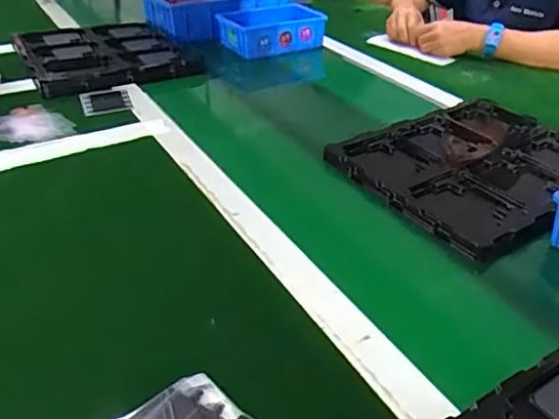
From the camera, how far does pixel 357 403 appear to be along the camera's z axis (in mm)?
446

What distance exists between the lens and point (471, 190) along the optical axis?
70.4cm

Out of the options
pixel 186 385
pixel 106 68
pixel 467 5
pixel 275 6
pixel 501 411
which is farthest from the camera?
pixel 467 5

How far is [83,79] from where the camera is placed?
101.3cm

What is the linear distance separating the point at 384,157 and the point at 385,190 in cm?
11.2

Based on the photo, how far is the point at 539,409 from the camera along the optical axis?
0.40 meters

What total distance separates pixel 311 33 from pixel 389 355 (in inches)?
33.98

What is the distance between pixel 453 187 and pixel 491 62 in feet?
1.82

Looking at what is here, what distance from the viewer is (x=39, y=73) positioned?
3.425ft

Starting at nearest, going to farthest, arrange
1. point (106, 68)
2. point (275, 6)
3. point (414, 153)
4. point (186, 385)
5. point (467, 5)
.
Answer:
point (186, 385), point (414, 153), point (106, 68), point (275, 6), point (467, 5)

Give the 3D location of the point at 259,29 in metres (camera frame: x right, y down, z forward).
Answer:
(-0.038, -0.353, 1.114)

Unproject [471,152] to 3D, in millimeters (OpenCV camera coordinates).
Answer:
(271, -80, 780)

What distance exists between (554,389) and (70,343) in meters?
0.42

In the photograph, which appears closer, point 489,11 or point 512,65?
point 512,65

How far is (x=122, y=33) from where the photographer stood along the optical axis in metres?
1.19

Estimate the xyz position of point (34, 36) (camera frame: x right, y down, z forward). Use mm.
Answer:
(-476, -340, 1153)

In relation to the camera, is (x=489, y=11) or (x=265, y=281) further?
(x=489, y=11)

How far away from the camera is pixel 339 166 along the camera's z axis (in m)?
0.75

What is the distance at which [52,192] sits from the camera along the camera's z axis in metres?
0.72

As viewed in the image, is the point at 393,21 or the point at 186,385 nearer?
the point at 186,385

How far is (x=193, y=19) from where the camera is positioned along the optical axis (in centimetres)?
119.3

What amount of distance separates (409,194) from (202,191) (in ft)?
0.85

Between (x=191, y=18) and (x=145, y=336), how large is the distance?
82.0cm
